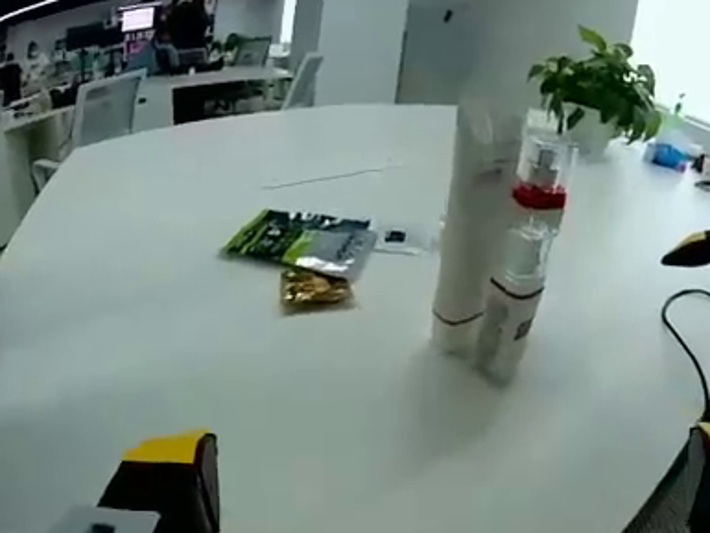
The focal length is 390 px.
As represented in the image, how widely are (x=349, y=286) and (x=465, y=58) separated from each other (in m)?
3.368

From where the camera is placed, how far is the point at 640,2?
157.2 centimetres

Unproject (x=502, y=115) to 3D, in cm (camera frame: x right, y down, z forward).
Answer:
(8.3, -8.9, 20.4)

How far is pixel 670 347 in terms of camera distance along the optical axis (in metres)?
0.272

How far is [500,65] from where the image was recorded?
106.77 inches

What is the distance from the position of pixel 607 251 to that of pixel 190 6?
4.678 metres

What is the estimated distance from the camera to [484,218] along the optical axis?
0.757 feet

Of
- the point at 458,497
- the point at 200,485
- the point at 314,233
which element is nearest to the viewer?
the point at 200,485

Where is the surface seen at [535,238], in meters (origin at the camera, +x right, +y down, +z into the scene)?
(0.100, -0.015, 0.200)

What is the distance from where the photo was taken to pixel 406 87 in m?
3.791

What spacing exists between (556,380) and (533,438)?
0.198 ft

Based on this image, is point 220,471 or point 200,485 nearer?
point 200,485

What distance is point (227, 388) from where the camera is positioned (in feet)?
0.866

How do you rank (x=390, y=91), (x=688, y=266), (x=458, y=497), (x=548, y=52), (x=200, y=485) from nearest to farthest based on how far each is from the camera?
(x=200, y=485) < (x=458, y=497) < (x=688, y=266) < (x=548, y=52) < (x=390, y=91)

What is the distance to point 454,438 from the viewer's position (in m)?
0.227

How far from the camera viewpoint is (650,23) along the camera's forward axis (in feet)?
5.184

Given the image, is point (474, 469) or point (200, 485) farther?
point (474, 469)

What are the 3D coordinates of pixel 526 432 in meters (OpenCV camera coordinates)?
(0.108, 0.113, 0.224)

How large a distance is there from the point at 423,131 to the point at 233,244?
0.636 m

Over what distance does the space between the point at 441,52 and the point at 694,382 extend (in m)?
3.722

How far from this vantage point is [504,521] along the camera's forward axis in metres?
0.174

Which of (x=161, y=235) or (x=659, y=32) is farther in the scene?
(x=659, y=32)

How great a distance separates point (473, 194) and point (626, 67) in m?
0.977
